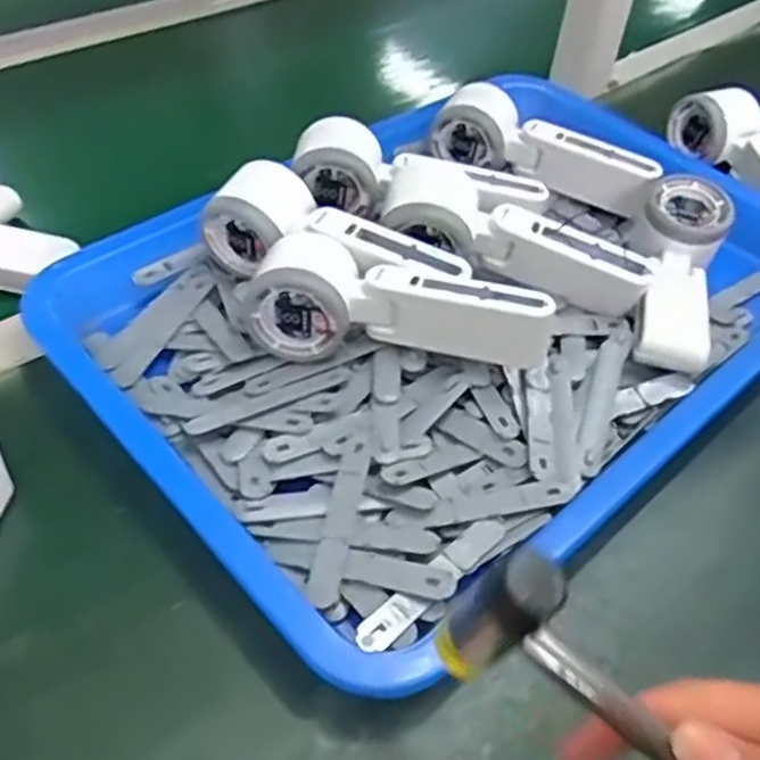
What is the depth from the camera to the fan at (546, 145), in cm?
58.5
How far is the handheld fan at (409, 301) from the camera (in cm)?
44.7
